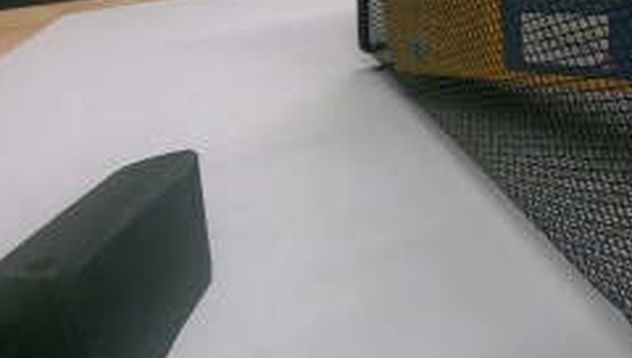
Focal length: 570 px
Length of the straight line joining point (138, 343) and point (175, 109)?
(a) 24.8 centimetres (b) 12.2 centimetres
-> (a) 24.8 centimetres
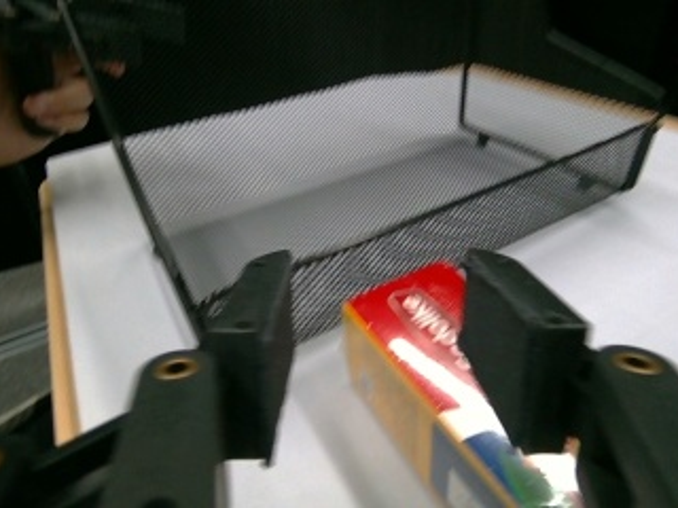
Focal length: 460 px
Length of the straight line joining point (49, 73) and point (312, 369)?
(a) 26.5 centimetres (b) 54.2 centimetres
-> (a) 26.5 centimetres
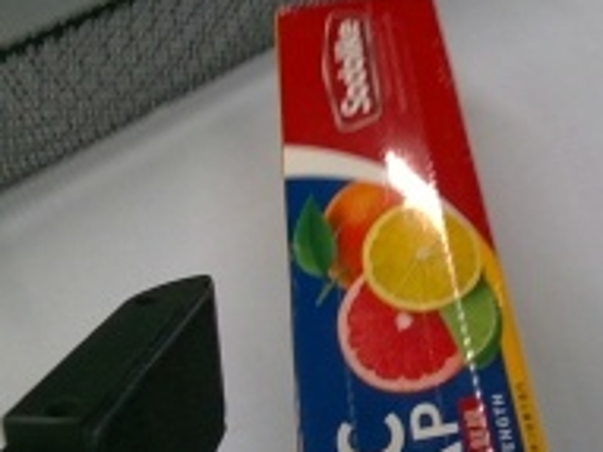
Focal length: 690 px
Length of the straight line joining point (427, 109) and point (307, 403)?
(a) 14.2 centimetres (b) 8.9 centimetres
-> (b) 8.9 centimetres
